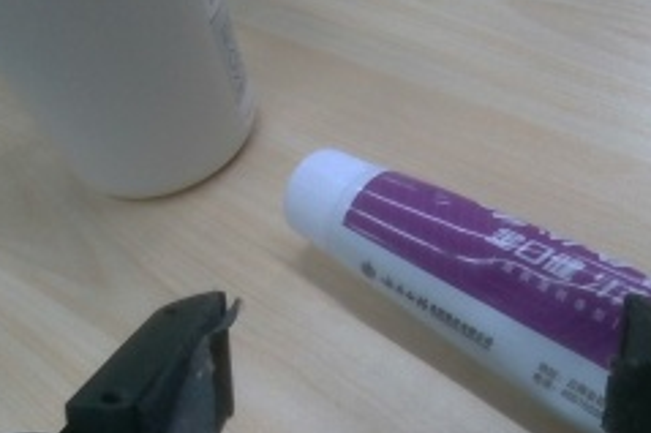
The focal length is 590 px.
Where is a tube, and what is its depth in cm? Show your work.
Pixel: (518, 295)
Edges: (560, 415), (632, 271)
Apparent size = sqrt((632 - 560)**2 + (415 - 271)**2) = 161 px
Physical size ~ 3.6 cm
Depth = focal length * physical size / apparent size = 590 * 3.6 / 161 = 13.2 cm
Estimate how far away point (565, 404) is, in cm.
13.1
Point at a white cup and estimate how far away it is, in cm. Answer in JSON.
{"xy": [104, 39], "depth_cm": 15.8}
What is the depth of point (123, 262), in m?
0.191
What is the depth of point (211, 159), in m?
0.201
